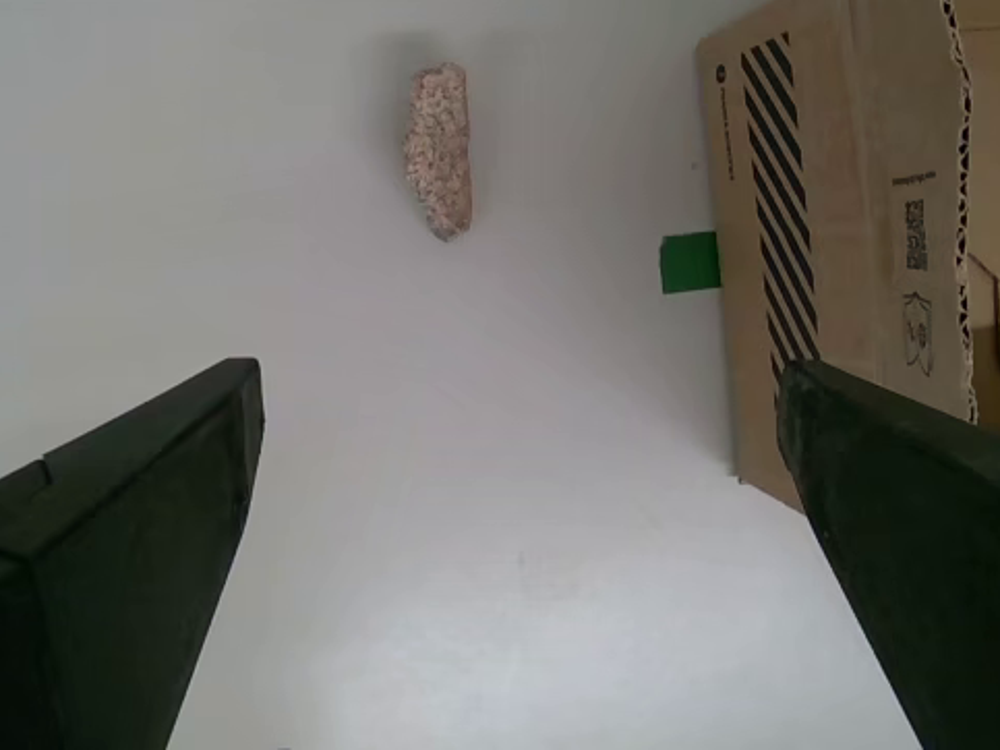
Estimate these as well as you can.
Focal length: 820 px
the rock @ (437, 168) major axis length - 67mm
